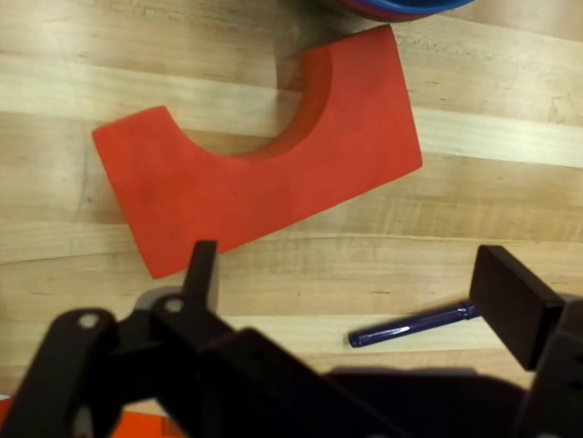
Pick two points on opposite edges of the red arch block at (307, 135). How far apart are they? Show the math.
True size ≈ 14.9 cm
Edges: (120, 206), (408, 98)
Size in the image = √((408 − 120)² + (206 − 98)²) = 308 px
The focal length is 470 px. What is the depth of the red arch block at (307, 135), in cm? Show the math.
Depth = focal length × true size ÷ size in the image = 470 × 14.9 ÷ 308 = 22.7 cm
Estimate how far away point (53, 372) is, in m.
0.089
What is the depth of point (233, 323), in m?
0.274
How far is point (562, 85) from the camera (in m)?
0.305
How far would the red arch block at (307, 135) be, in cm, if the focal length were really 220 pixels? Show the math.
Depth = focal length × true size ÷ size in the image = 220 × 14.9 ÷ 308 = 10.6 cm
